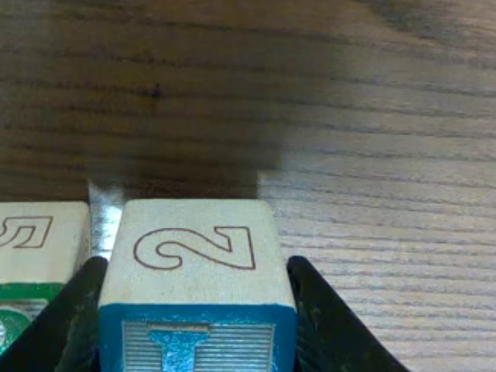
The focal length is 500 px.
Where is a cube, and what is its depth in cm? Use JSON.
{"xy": [2, 254], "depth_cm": 9.2}
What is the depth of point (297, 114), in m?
0.11
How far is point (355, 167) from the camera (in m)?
0.12
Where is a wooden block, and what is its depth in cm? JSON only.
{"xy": [195, 302], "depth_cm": 7.4}
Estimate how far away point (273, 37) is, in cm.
10.6
